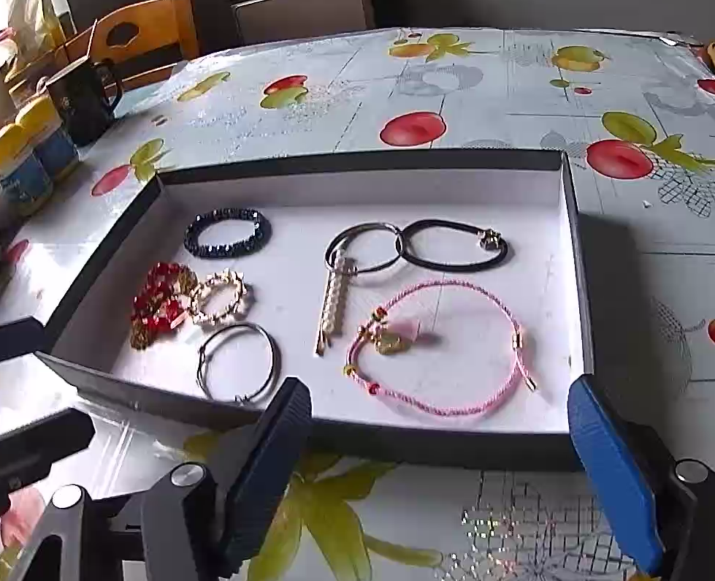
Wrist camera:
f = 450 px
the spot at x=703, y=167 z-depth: 252 mm.
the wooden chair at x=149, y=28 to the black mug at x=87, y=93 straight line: 288 mm.
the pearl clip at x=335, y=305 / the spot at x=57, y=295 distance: 264 mm.
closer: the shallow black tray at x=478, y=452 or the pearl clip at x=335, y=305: The shallow black tray.
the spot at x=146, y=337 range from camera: 256 mm.
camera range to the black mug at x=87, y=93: 523 mm.
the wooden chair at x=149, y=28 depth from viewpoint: 704 mm.
